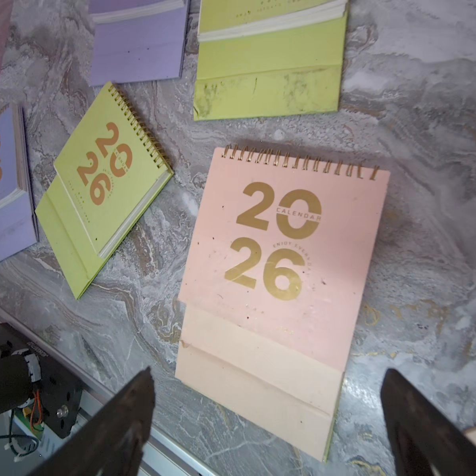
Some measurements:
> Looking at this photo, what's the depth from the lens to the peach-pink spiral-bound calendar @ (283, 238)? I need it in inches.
Estimated at 8.2 inches.
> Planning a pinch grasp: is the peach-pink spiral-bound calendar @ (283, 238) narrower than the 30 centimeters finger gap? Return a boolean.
True
